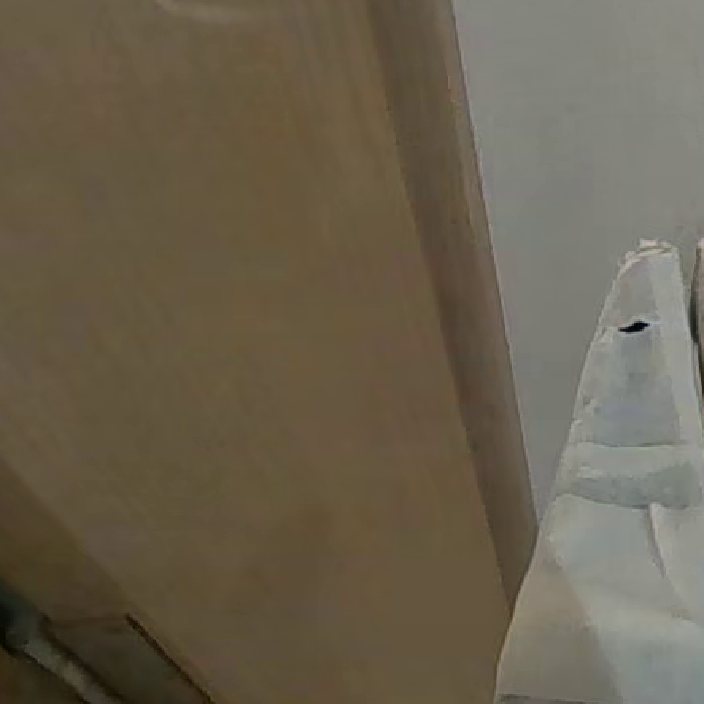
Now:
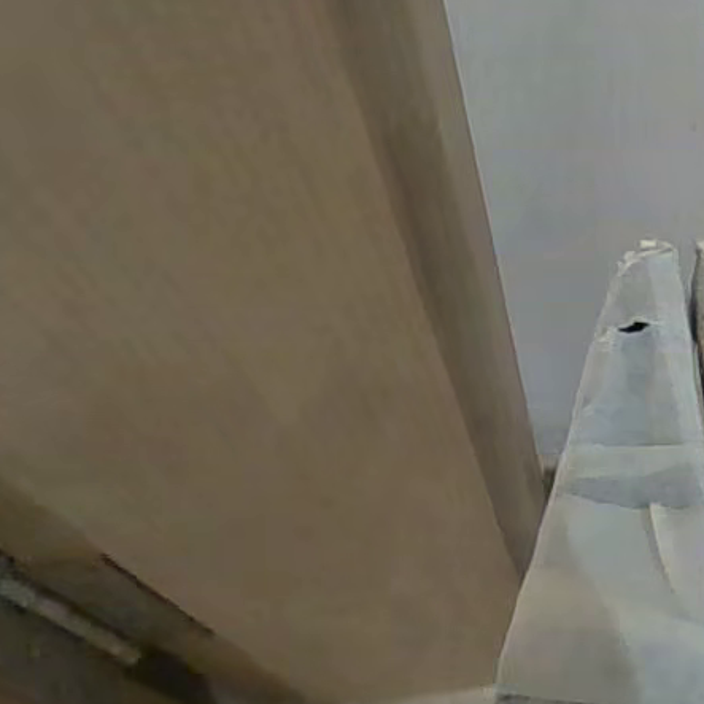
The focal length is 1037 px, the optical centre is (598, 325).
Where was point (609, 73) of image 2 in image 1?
[605, 172]
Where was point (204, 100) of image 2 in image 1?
[273, 149]
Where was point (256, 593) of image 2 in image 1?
[271, 657]
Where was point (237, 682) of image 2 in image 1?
out of view
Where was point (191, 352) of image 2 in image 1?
[238, 387]
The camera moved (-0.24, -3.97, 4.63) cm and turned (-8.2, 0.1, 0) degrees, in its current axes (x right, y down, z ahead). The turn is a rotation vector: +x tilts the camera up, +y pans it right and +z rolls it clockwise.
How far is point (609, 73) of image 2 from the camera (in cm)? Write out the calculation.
In image 1: (605, 172)
Lens distortion: small
With the camera's turn undone = (605, 172) rotated by (8.2, -0.1, 0) degrees = (603, 16)
Shift in y = 16 − 73 = -57 px
Pixels from centre = 16 − 325 = -309 px
Depth = (focal length × move down − pixels from centre × move ahead) ÷ shift = (1037 × (-3.97) − (-309) × 4.63) ÷ (-57) = (-4116.89 − (-1430.67)) ÷ (-57) = -2686.22 ÷ (-57) = 47.1 cm
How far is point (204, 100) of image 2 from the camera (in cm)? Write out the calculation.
In image 1: (273, 149)
Lens distortion: small
With the camera's turn undone = (273, 149) rotated by (8.2, -0.1, 0) degrees = (259, -9)
Shift in y = -9 − 100 = -109 px
Pixels from centre = -9 − 325 = -334 px
Depth = (focal length × move down − pixels from centre × move ahead) ÷ shift = (1037 × (-3.97) − (-334) × 4.63) ÷ (-109) = (-4116.89 − (-1546.42)) ÷ (-109) = -2570.47 ÷ (-109) = 23.6 cm
